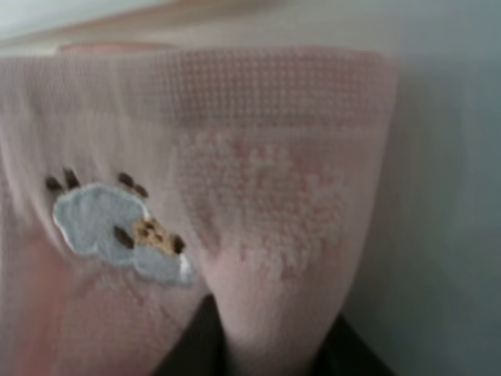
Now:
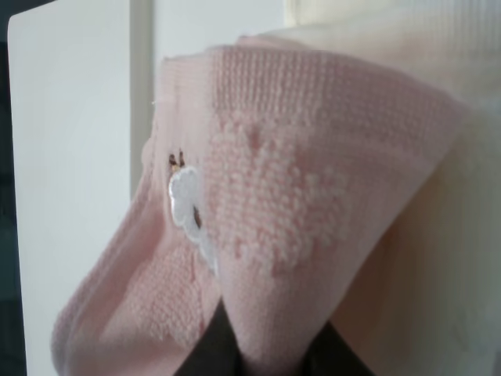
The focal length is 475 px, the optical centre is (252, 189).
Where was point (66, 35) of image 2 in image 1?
out of view
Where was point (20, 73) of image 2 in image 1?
out of view
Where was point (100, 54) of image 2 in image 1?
out of view
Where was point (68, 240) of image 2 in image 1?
out of view
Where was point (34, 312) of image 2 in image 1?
out of view
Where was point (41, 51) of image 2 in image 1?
out of view
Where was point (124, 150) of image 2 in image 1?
out of view
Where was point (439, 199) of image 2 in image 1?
out of view
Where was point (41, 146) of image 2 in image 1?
out of view
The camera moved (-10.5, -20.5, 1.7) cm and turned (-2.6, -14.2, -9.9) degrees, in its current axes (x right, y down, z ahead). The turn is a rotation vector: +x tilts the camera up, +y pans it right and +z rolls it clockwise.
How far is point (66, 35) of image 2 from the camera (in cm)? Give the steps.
Same point in image 1: out of view, so can't triangulate
Depth ≈ 37.8 cm
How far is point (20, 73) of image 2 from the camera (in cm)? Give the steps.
Same point in image 1: out of view, so can't triangulate
Depth ≈ 48.1 cm
